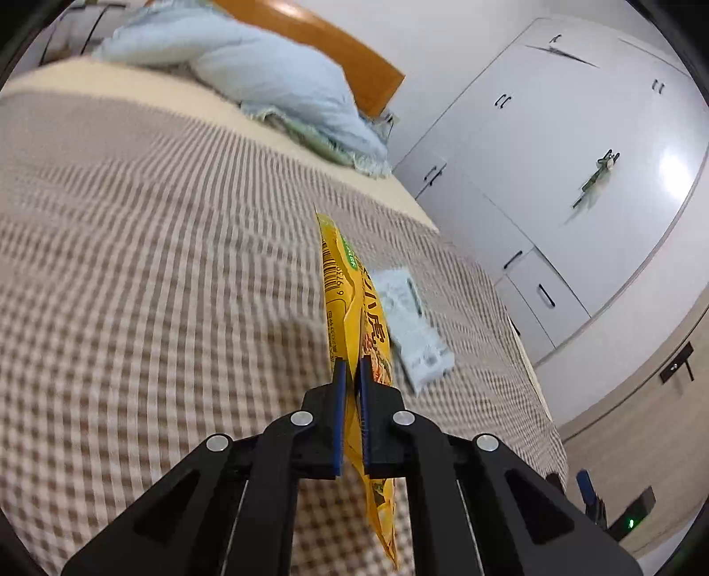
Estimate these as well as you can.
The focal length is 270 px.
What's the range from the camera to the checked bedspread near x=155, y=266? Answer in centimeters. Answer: The z-distance from the camera to the checked bedspread near x=155, y=266 is 17.5 centimeters.
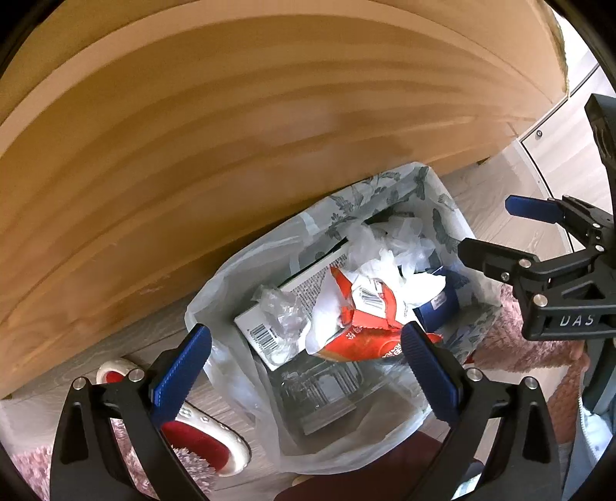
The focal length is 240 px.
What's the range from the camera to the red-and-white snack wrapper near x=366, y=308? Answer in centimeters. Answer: The z-distance from the camera to the red-and-white snack wrapper near x=366, y=308 is 16.3 centimeters.
